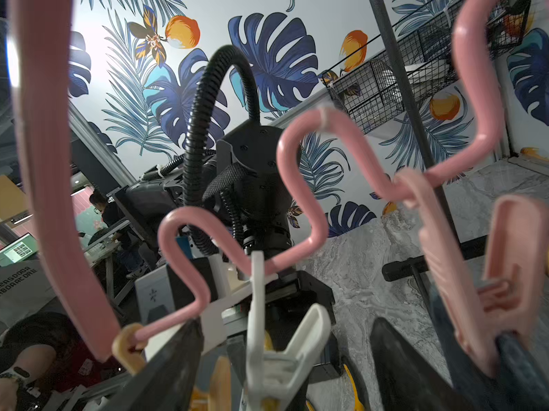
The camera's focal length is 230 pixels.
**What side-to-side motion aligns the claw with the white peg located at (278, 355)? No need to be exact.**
4 mm to the left

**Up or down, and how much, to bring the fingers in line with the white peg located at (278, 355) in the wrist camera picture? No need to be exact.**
8 mm down

